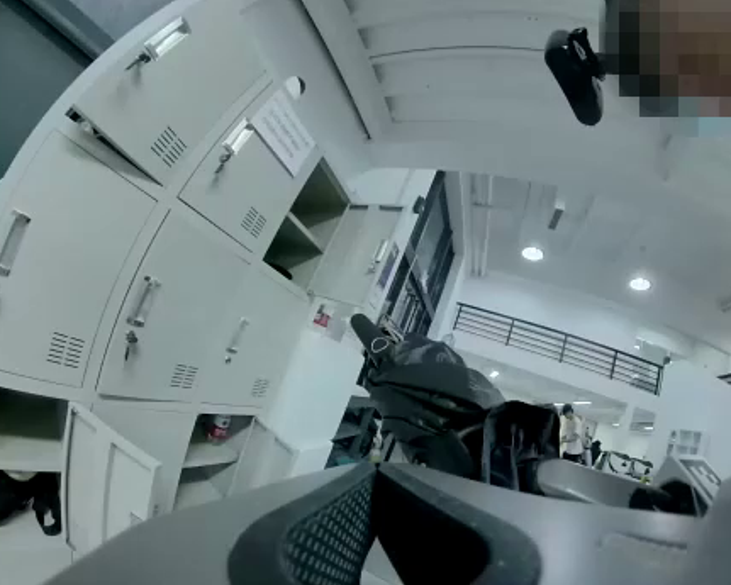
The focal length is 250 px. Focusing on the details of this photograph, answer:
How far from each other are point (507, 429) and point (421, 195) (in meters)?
2.859

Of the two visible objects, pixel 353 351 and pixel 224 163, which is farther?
pixel 353 351

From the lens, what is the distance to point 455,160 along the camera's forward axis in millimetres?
1515

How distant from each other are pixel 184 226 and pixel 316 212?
692mm

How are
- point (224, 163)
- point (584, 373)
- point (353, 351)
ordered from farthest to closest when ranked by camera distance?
1. point (584, 373)
2. point (353, 351)
3. point (224, 163)

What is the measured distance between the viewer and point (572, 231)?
12.765 ft

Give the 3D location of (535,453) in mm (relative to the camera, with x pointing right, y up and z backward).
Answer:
(103, -93, -116)

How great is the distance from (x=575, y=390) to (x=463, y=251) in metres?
4.147

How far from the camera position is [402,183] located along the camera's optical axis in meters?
2.290

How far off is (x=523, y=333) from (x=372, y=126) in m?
5.503

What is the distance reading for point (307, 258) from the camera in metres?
1.044

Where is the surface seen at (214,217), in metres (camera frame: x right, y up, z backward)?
(-0.354, 0.187, -0.563)

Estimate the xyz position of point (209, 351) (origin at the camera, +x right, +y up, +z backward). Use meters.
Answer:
(-0.416, -0.145, -0.606)

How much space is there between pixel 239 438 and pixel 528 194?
4943mm

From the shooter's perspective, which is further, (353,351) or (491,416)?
(353,351)

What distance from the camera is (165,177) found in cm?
43.9

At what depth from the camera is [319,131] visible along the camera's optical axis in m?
1.338

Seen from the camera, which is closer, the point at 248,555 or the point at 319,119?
the point at 248,555

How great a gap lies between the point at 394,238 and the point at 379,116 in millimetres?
1209

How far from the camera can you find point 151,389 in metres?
0.466

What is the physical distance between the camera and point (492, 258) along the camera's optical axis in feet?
18.837

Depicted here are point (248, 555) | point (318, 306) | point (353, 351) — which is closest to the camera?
point (248, 555)

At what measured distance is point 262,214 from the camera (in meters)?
0.684
